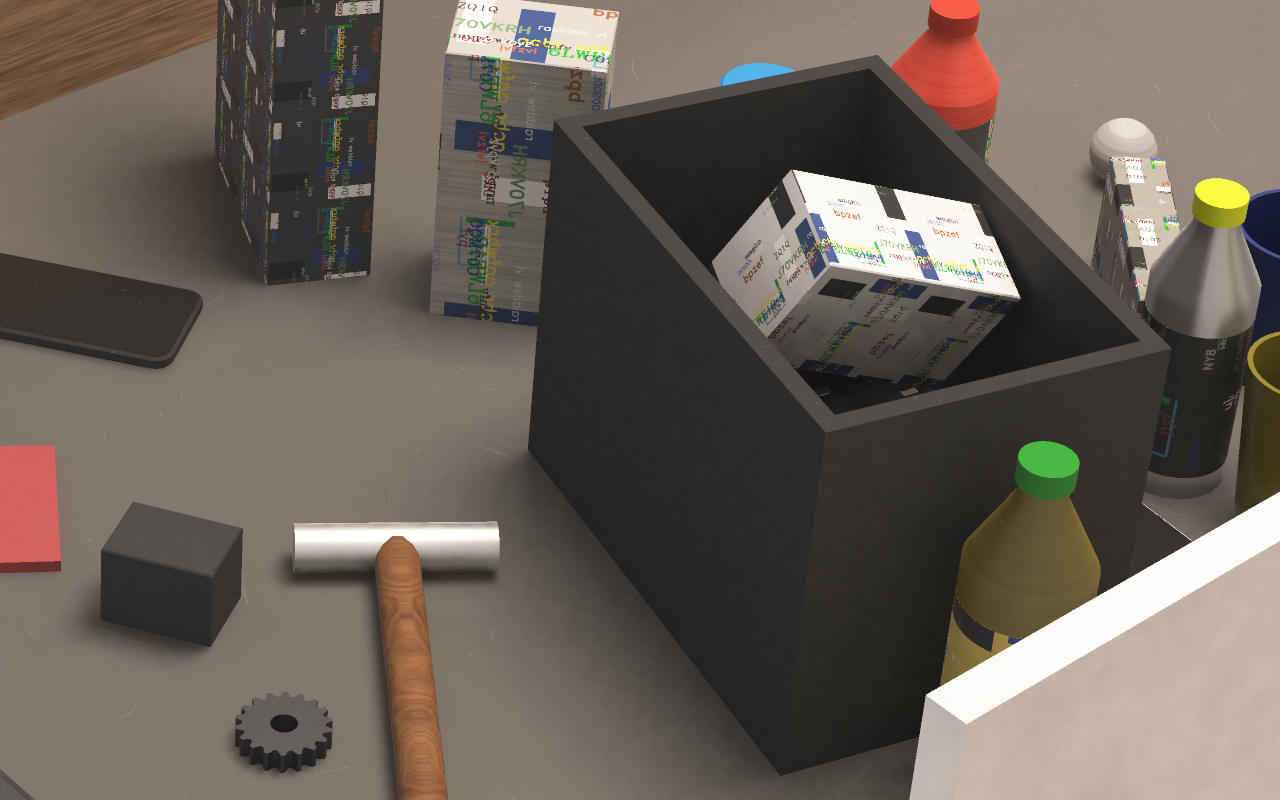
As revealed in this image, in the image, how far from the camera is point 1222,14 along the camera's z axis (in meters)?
2.765

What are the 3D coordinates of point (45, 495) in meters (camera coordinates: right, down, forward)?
(-0.325, 0.052, 2.220)

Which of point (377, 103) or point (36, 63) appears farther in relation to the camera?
point (36, 63)

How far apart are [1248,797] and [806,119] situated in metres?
0.701

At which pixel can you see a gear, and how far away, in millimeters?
[278,719], 2082 millimeters

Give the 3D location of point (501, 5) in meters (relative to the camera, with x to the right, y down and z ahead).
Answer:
(-0.080, -0.227, 2.342)

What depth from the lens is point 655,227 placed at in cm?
209.6

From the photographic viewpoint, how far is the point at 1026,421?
2.025m

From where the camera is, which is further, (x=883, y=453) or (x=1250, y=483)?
(x=1250, y=483)

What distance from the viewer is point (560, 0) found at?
106.65 inches

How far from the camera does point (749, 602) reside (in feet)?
6.826

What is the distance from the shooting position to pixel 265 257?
7.889 feet

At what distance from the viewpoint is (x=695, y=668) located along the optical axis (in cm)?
215.6

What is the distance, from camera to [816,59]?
2674 millimetres

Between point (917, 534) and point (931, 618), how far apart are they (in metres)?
0.061

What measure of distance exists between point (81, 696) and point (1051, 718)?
29.78 inches

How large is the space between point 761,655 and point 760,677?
0.044ft

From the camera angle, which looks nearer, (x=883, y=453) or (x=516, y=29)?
(x=883, y=453)
